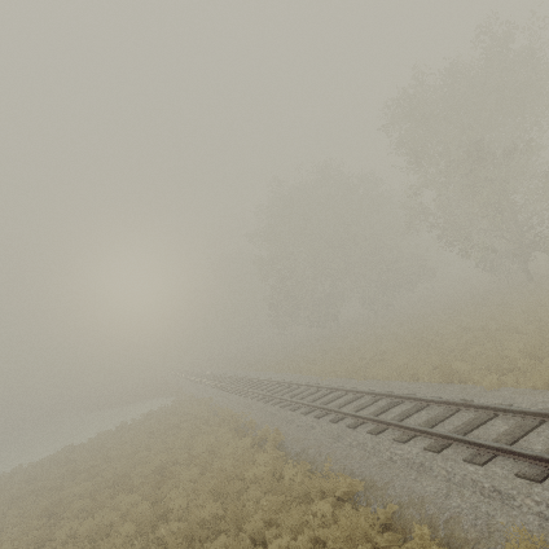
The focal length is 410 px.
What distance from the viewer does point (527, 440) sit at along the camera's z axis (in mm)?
7771

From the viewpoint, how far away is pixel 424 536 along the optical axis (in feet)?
21.7

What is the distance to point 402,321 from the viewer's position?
1278 inches

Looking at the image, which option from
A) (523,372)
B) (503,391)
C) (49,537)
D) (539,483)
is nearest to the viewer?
(539,483)

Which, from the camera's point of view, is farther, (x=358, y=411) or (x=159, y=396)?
(x=159, y=396)

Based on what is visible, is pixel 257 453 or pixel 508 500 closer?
pixel 508 500

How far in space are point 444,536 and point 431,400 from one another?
540 cm

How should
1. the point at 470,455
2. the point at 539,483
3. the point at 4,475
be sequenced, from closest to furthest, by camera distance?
the point at 539,483 → the point at 470,455 → the point at 4,475

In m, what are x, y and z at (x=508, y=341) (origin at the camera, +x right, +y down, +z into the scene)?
(9.45, 2.71, 15.99)

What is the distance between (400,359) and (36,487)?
1954 cm

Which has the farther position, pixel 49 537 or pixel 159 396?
pixel 159 396

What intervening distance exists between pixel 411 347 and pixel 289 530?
15429 mm

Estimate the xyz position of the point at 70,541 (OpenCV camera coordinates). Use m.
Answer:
(-5.81, 7.70, 12.00)

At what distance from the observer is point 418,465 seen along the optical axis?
339 inches

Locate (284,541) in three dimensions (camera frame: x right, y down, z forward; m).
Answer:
(0.21, 5.28, 7.94)

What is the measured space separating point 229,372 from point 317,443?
29.4 meters
